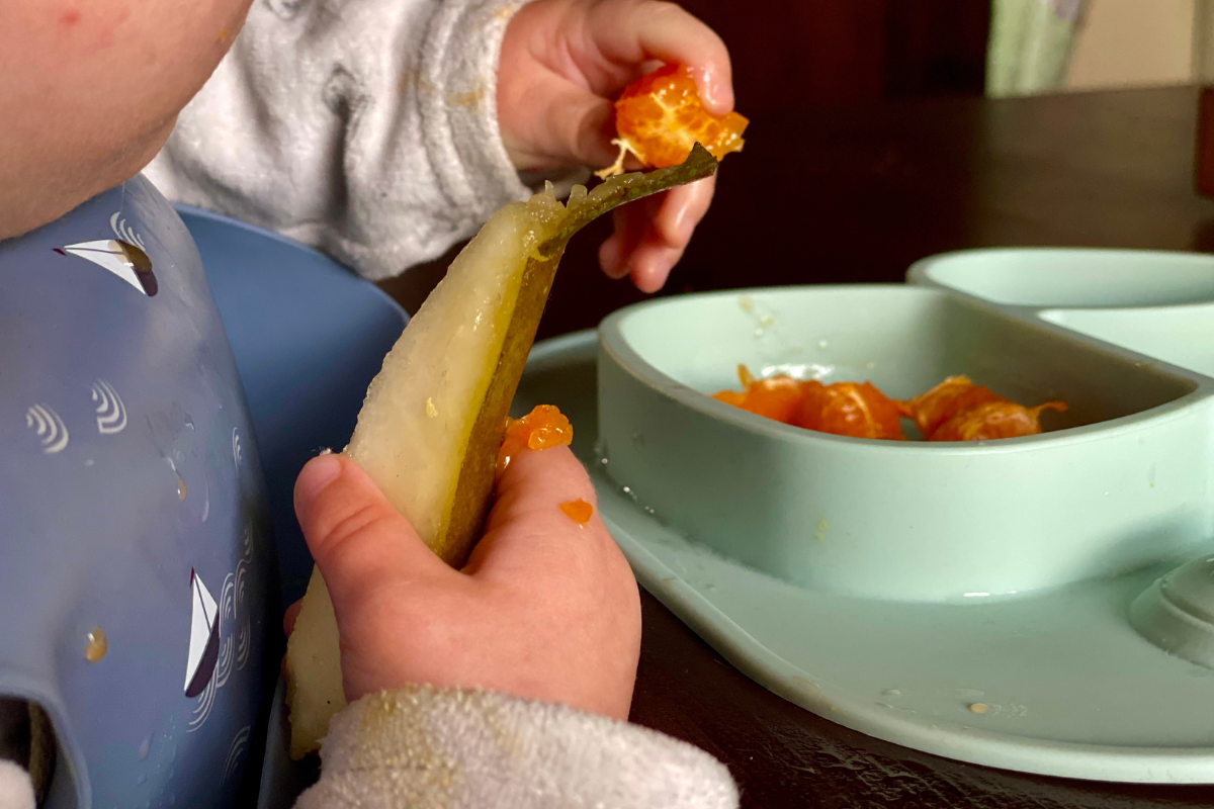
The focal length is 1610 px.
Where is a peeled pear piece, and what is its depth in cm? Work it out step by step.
Location: (451, 407)
Endpoints: (291, 755), (694, 150)
Apparent size = √((694 - 291)² + (755 - 150)²) = 727 px
Actual size ≈ 9.5 cm
Distance from the camera = focal length × actual size / apparent size = 1610 × 9.5 / 727 = 21.0 cm
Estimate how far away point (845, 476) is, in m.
0.255
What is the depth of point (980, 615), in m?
0.248
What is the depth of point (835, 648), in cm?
23.8
